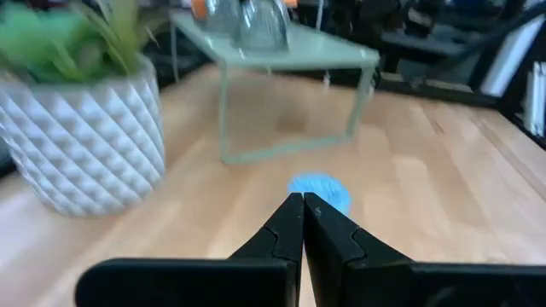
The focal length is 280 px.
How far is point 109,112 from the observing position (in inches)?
8.87

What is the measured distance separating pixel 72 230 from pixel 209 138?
0.675 feet

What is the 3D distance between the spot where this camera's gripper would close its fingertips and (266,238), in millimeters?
44

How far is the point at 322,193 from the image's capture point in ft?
0.881

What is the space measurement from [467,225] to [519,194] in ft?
0.431

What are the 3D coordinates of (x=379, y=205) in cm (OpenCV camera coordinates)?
(12.1, 5.6, 32.0)

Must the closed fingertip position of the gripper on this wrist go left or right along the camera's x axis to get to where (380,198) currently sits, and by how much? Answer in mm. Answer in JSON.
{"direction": "right", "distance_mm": 116}

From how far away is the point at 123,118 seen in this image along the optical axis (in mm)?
235

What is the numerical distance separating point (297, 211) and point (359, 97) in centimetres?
36.5

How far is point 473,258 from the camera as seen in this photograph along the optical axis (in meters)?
0.266

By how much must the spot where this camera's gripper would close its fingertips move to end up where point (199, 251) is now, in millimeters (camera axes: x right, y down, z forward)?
(-78, 65, 134)

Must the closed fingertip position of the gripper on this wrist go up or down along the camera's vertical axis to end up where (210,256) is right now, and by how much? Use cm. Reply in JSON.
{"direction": "down", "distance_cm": 6.8}

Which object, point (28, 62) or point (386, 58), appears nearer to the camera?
point (28, 62)

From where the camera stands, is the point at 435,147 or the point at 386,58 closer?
the point at 435,147

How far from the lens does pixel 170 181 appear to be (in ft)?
1.047

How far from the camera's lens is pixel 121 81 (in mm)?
225

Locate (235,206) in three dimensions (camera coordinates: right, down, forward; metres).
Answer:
(-0.043, 0.053, 0.295)

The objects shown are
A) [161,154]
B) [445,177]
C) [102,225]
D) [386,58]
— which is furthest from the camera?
[386,58]

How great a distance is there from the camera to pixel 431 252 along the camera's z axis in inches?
10.56

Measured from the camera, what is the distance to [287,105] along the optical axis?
54.5 centimetres

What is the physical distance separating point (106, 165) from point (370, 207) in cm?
27.3

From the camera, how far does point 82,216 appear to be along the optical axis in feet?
0.863

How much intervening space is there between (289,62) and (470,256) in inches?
10.72

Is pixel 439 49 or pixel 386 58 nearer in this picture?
pixel 439 49

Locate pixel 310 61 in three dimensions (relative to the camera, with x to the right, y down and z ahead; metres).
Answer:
(0.041, -0.111, 0.322)

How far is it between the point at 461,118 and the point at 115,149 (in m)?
0.629

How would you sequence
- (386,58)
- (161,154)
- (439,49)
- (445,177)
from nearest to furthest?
1. (161,154)
2. (445,177)
3. (439,49)
4. (386,58)
